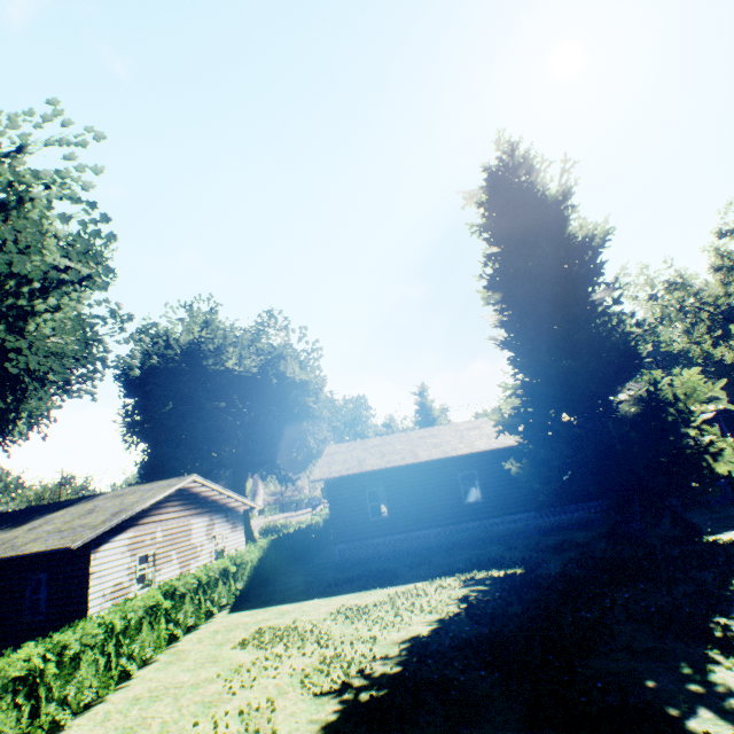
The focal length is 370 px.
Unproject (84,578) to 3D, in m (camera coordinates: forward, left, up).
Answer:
(13.95, 10.74, -8.04)

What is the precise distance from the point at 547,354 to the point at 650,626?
10.4m

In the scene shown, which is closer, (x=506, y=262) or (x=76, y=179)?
(x=76, y=179)

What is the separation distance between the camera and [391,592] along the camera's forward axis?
1348 centimetres

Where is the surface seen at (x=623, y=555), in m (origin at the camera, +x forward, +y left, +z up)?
(13.05, -9.11, -6.71)

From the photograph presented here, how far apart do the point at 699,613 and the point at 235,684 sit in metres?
10.7

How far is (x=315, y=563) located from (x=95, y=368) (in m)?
16.5

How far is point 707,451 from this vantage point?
13.7 metres

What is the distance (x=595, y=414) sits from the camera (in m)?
16.2

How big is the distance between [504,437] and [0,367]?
22.3 metres

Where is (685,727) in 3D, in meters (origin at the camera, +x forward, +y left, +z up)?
(5.18, -4.49, -5.09)

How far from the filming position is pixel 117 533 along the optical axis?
1530cm

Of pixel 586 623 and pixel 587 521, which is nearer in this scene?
pixel 586 623

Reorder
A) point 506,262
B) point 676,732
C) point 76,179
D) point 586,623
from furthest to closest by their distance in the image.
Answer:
point 506,262 → point 76,179 → point 586,623 → point 676,732

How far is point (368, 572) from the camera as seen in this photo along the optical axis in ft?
55.5

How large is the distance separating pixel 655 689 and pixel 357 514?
14.7m

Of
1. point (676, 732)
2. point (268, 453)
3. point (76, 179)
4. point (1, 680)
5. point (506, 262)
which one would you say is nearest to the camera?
point (676, 732)

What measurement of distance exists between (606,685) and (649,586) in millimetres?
5210

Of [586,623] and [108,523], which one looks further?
[108,523]

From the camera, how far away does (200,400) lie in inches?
1216

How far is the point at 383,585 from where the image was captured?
47.6ft

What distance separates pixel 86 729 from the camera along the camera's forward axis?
783 centimetres

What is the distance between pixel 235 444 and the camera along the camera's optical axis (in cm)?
4356
